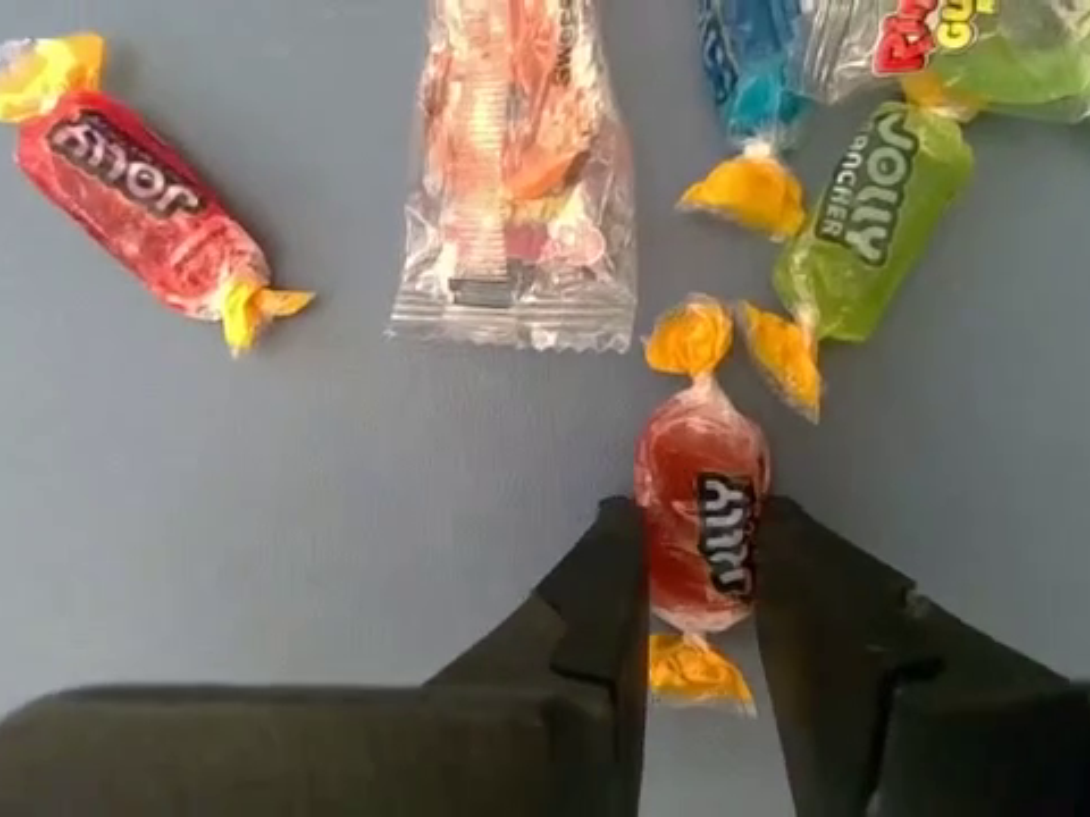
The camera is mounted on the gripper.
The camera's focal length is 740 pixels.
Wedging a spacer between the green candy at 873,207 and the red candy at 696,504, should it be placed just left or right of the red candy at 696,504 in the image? right
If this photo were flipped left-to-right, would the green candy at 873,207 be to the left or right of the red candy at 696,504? left
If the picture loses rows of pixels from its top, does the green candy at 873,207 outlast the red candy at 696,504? no
